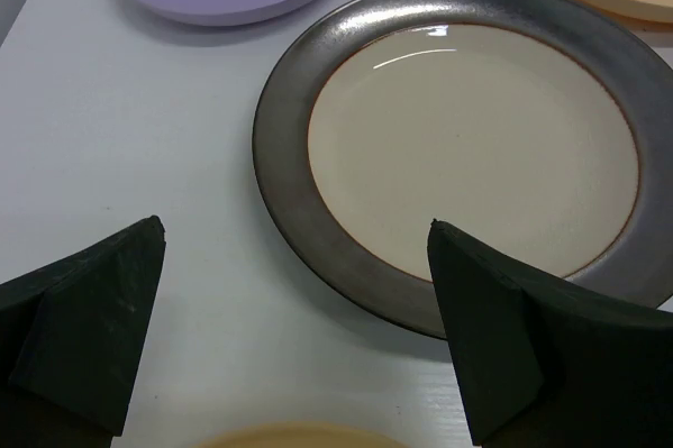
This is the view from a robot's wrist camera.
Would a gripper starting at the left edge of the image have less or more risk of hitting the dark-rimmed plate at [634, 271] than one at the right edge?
Less.
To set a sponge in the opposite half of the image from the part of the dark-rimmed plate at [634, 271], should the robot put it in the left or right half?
Left.
